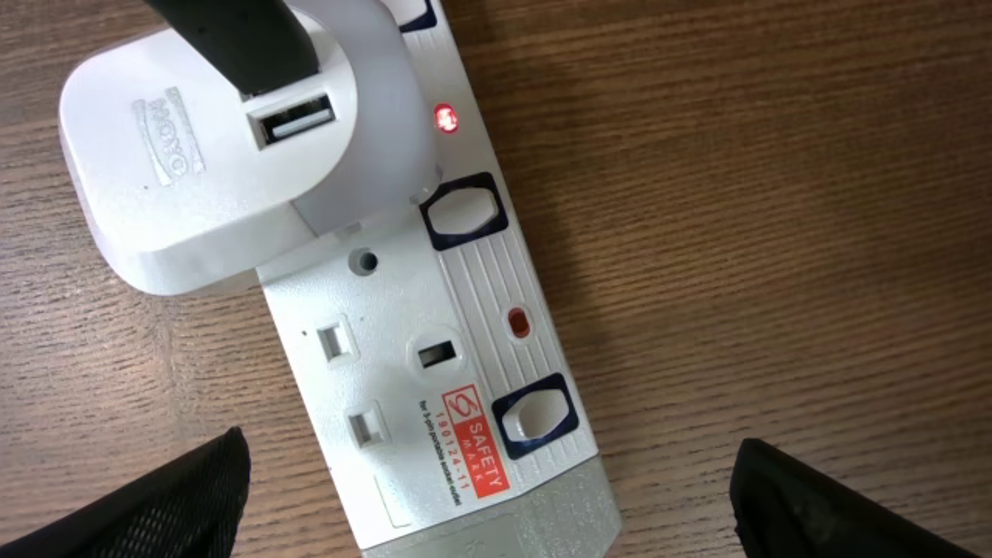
Tool tip up/down in camera frame to the small red lamp near column 447, row 118 ... up
fingertip approach distance the socket near column 434, row 341 ... 3 cm
the small red lamp near column 447, row 118 depth along approach from the fingertips ... 5 cm
the socket near column 434, row 341 side relative to gripper (left/right) ... left
required lateral move for the small red lamp near column 447, row 118 ... left
